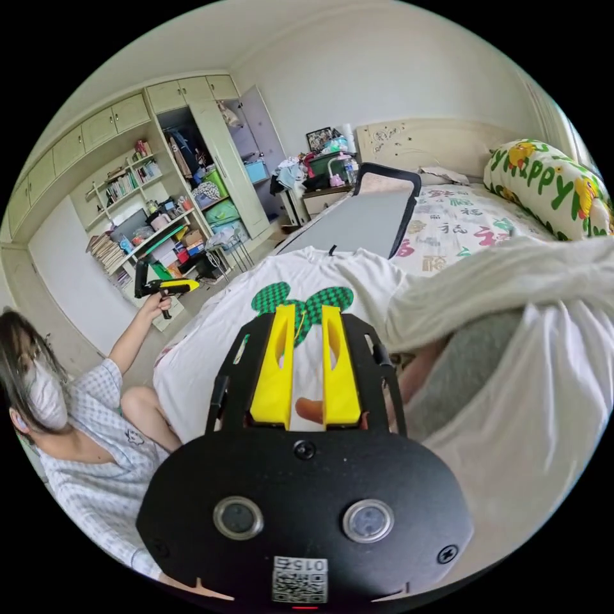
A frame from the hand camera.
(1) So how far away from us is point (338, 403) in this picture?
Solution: ~2.5 inches.
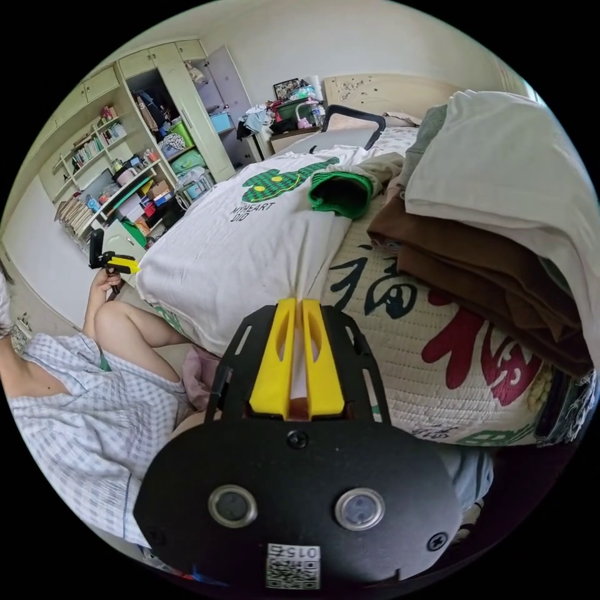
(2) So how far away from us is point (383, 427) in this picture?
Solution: ~1.8 inches.
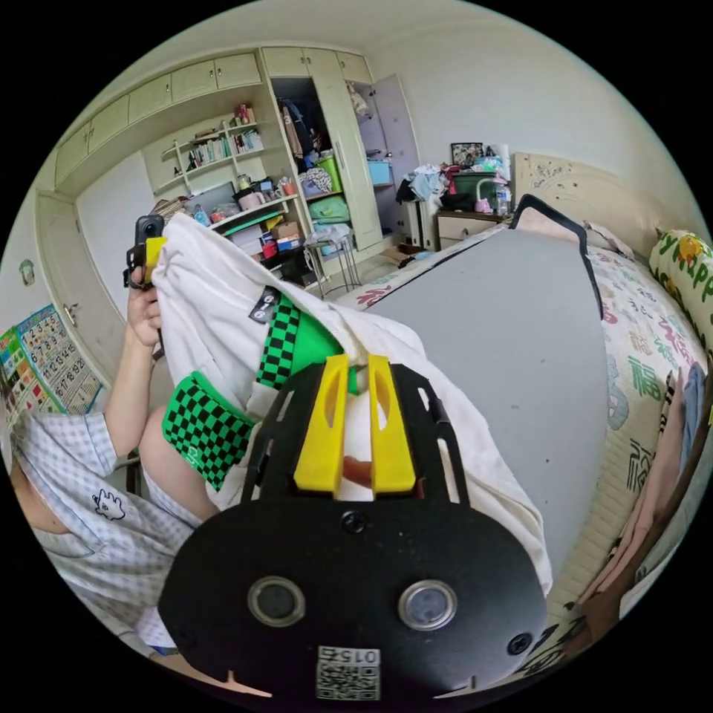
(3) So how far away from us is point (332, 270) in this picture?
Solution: ~85.5 inches.
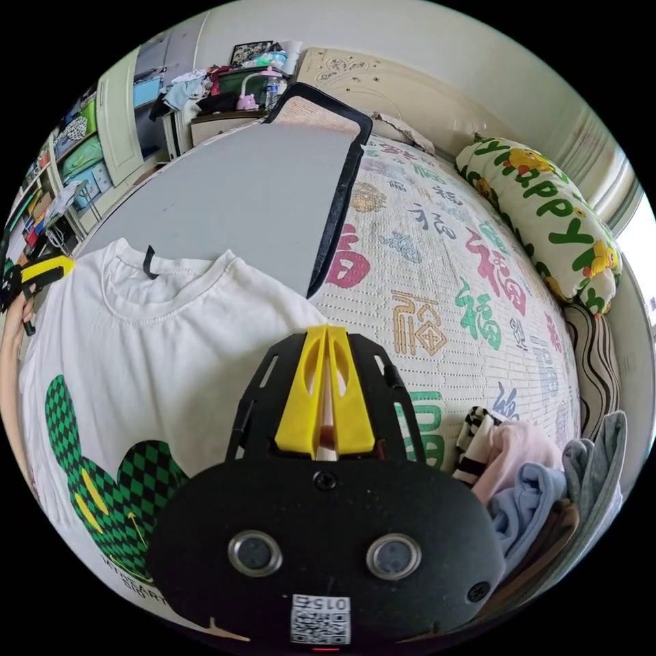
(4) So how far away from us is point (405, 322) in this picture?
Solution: ~8.3 inches.
